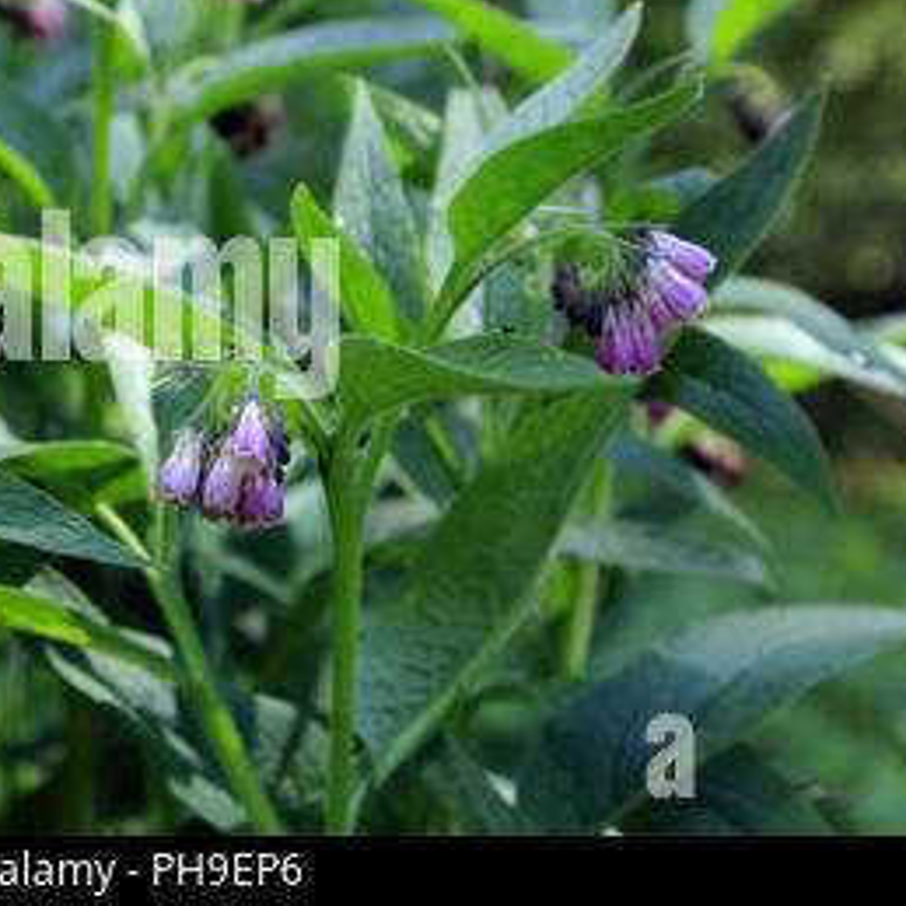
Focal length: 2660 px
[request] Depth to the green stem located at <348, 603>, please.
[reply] about 0.476 meters
